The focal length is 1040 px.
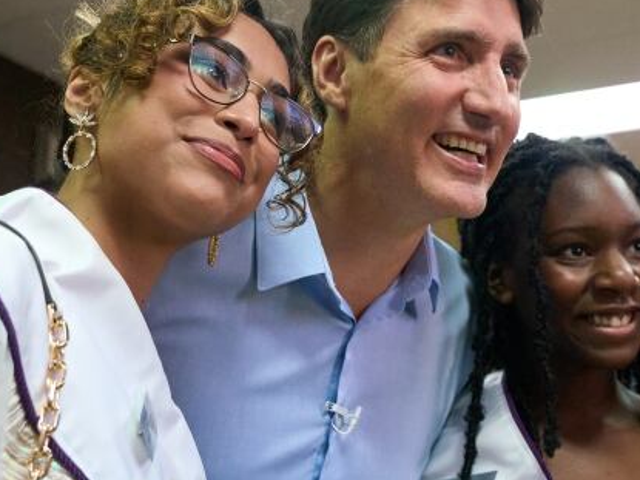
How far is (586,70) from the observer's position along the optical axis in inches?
202

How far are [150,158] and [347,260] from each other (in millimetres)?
543

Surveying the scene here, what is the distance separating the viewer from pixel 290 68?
4.97 ft

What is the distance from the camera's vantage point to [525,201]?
1.85 meters

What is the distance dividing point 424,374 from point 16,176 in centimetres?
415

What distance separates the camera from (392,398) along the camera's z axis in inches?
65.7

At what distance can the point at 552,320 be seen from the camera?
1763 millimetres

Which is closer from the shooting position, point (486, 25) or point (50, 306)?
point (50, 306)

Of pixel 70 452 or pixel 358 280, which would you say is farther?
pixel 358 280

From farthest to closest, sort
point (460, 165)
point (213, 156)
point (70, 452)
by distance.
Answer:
point (460, 165) → point (213, 156) → point (70, 452)

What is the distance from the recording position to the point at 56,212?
117cm

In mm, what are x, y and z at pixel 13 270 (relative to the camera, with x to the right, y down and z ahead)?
(-289, 29, 1026)

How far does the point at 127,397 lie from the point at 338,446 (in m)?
0.53

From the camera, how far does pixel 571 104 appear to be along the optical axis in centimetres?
565

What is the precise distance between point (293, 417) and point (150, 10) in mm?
634

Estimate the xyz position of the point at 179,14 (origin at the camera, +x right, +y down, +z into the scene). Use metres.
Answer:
(-0.18, -0.29, 1.36)

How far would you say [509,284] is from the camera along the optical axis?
6.12ft

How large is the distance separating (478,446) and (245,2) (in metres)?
0.80

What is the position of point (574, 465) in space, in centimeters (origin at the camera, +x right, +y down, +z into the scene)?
(43, 38, 174)

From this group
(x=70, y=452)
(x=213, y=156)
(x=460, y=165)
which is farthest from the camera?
(x=460, y=165)

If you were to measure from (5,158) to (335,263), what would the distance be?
3994 millimetres

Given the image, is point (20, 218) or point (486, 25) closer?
point (20, 218)

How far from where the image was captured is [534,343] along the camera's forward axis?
178 cm
